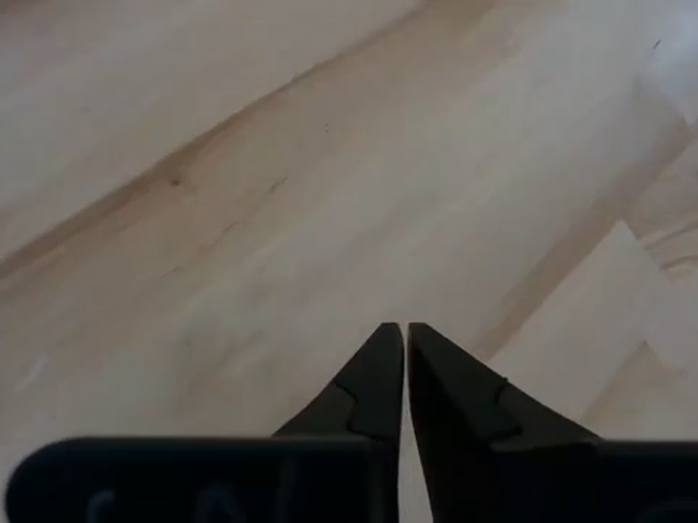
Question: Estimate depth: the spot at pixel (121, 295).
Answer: approximately 16 centimetres

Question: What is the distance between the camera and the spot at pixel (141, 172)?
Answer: approximately 17 centimetres

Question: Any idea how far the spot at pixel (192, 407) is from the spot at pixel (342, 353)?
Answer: approximately 6 centimetres

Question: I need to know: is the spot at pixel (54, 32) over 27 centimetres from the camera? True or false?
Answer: false

